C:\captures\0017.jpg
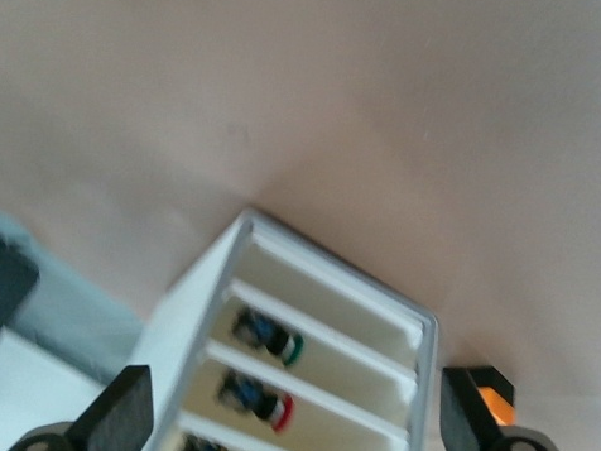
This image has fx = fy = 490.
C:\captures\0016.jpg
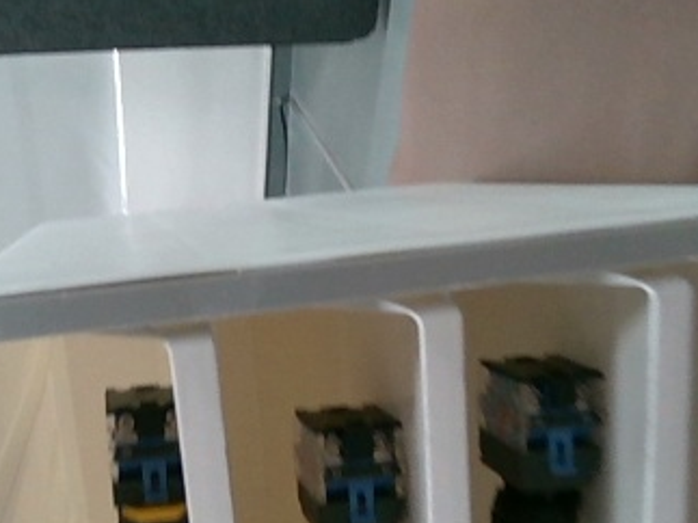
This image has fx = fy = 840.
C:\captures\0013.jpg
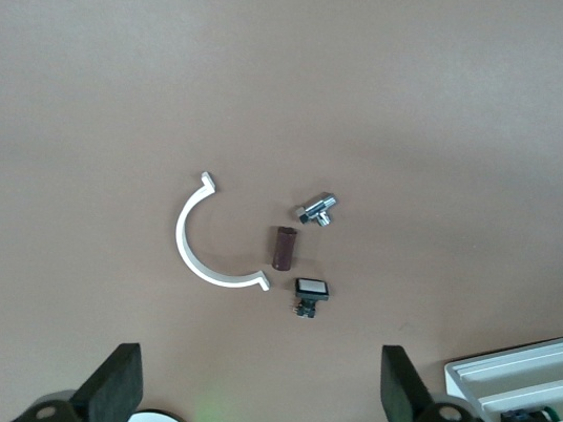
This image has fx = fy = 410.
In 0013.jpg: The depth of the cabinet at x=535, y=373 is 69 cm.
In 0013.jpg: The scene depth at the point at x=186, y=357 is 68 cm.
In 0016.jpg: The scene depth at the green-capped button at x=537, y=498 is 29 cm.
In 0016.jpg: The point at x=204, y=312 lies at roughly 20 cm from the camera.
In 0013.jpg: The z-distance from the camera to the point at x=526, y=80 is 56 cm.
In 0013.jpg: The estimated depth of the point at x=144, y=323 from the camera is 66 cm.
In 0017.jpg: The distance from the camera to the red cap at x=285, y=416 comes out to 52 cm.
